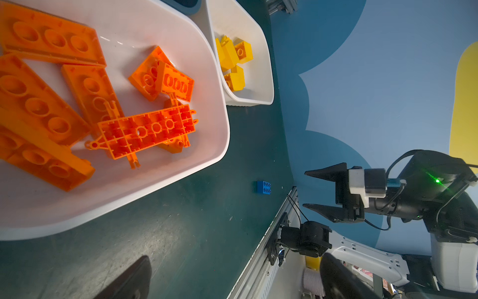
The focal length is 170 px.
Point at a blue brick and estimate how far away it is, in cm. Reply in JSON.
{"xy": [263, 185], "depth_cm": 46.1}
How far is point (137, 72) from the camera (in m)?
0.195
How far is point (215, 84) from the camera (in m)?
0.242
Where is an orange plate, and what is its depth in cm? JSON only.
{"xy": [43, 37], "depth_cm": 13.4}
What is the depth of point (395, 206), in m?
0.306
